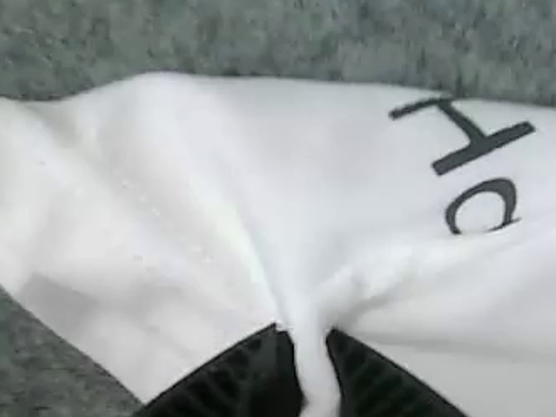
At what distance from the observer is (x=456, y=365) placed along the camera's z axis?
0.488ft

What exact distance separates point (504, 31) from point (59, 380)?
4.55 inches

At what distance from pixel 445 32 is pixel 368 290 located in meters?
0.051

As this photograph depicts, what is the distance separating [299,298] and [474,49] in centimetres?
5.8

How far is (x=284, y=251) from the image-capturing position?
0.476 ft

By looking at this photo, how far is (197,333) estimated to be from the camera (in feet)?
0.497

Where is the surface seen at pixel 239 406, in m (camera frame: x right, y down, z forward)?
(-0.006, 0.029, 0.111)

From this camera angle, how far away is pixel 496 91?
0.474 ft

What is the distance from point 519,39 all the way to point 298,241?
0.056 metres

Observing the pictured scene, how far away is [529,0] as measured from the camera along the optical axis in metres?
0.141

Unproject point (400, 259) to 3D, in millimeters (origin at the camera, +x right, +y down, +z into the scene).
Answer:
(23, 10, 144)

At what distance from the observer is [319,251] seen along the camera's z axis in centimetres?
14.5

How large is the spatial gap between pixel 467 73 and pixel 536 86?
0.013 meters

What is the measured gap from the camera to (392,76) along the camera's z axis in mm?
148

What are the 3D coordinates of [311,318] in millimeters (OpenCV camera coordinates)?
(6, 21, 143)

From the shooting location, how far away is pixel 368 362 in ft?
0.417

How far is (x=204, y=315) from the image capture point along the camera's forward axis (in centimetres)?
15.0
